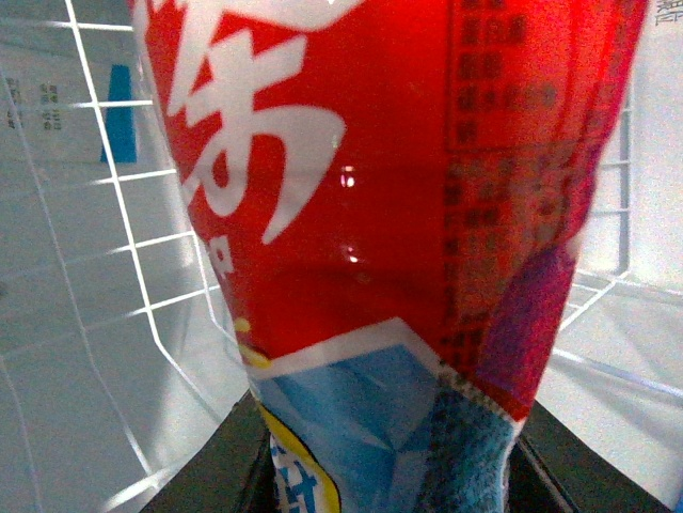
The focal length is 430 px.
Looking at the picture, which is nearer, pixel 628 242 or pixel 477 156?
pixel 477 156

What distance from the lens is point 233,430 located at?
0.239 ft

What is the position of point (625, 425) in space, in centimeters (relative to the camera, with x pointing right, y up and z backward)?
(17.8, -10.3, -26.4)

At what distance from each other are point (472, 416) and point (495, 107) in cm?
4.2

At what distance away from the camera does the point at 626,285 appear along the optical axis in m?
0.372

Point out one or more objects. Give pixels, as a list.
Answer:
- drink (363, 214)

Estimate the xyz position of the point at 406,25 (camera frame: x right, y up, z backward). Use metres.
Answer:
(0.007, 0.025, -0.045)

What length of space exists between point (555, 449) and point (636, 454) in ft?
0.794

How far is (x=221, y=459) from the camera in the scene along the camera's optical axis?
2.63 inches

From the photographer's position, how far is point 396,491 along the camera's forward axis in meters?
0.062

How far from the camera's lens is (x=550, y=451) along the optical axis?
0.069 m

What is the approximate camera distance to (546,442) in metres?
0.070

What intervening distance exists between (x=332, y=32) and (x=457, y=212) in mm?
25

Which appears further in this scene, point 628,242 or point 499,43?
point 628,242

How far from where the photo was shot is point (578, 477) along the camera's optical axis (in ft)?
0.209

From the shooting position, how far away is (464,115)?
48 mm
